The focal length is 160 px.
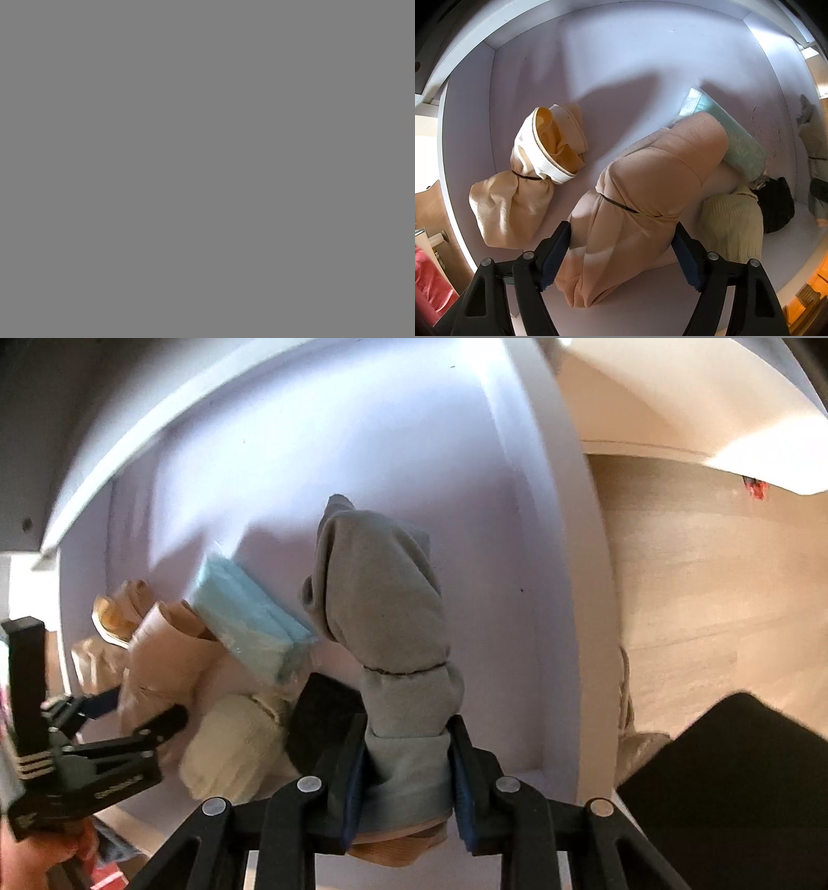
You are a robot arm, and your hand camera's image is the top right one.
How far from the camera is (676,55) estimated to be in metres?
0.119

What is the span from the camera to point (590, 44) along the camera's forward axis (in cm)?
12.4

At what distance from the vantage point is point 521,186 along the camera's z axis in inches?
10.90
